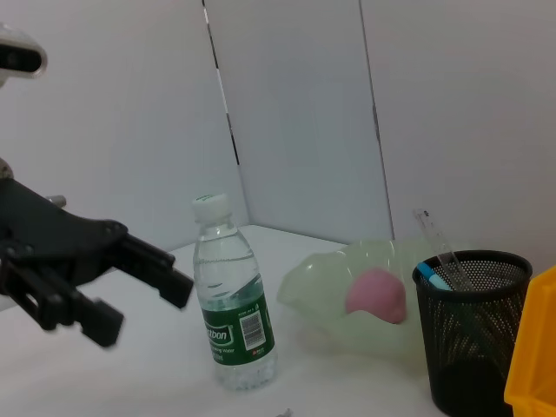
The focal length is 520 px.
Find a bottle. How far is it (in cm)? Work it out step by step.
Position in the image: (228, 282)
Endpoints: (207, 196), (253, 388)
Size in pixels = √((253 − 207)² + (388 − 196)²) = 197 px
True size ≈ 17.8 cm
Distance from the camera = focal length × true size ÷ size in pixels = 520 × 17.8 ÷ 197 = 47.0 cm
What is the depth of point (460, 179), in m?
0.627
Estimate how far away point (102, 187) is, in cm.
91.8
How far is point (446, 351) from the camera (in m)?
0.387
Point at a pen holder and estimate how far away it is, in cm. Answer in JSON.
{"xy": [470, 326], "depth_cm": 36.9}
